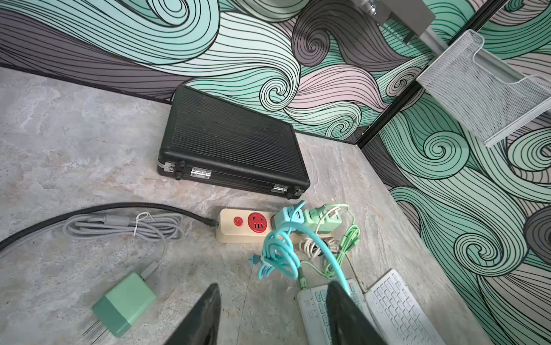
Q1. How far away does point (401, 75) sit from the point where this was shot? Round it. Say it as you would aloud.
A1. Seventy centimetres.

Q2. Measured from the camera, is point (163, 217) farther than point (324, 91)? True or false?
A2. False.

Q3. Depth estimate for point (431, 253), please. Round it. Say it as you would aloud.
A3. Sixty-one centimetres.

